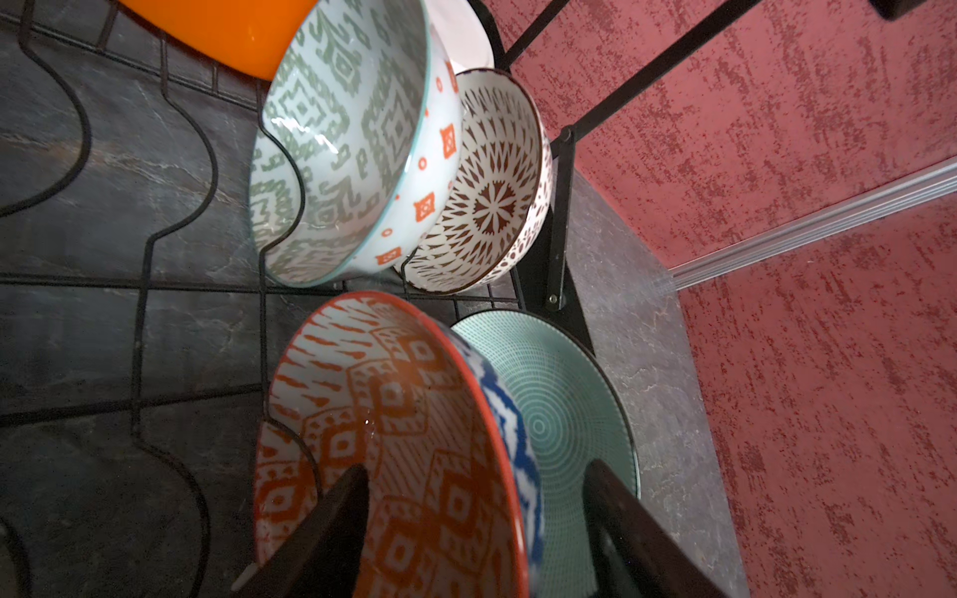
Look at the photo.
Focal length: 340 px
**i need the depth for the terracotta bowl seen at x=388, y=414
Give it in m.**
approximately 0.147 m

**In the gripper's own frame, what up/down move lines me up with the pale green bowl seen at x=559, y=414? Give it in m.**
down: 0.028 m

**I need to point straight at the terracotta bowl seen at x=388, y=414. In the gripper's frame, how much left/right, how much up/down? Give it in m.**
left: 0.035 m; down: 0.024 m

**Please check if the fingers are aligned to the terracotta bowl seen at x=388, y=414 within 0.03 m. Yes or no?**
no

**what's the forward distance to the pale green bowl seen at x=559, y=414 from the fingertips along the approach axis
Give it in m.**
approximately 0.050 m

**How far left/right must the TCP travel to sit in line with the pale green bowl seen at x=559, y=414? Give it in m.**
right: 0.041 m

